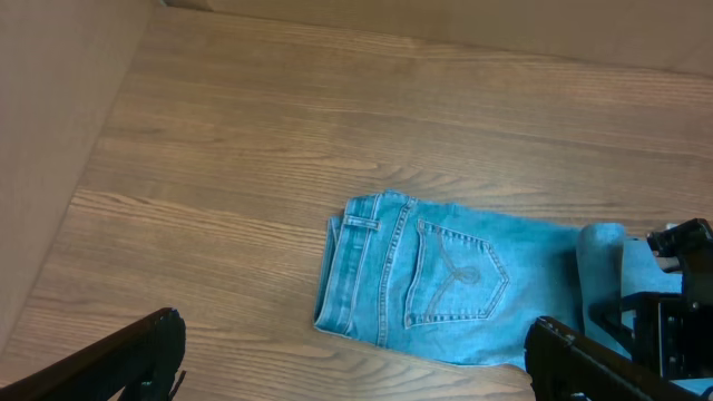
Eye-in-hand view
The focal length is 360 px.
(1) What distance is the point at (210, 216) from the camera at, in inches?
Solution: About 21.9 in from the camera.
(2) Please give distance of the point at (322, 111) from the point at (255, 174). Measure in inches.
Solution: Looks like 6.0 in.
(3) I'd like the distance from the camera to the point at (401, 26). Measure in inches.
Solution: The depth is 24.7 in.
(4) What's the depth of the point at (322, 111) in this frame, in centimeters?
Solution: 60.7 cm from the camera.
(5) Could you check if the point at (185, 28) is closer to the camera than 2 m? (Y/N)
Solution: Y
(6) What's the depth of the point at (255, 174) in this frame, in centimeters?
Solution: 57.5 cm.
